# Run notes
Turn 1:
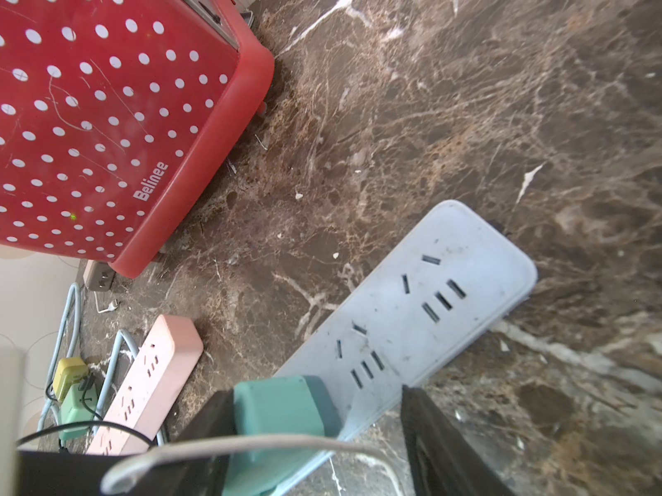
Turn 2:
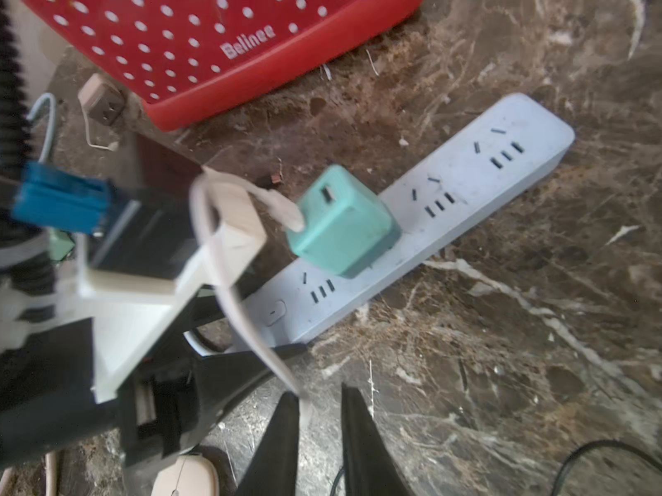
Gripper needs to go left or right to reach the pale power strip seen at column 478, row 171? right
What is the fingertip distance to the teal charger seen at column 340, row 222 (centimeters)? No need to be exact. 7
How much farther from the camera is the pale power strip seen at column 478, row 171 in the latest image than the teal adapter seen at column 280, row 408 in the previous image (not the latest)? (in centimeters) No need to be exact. 5
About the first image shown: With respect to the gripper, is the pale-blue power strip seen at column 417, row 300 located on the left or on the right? right
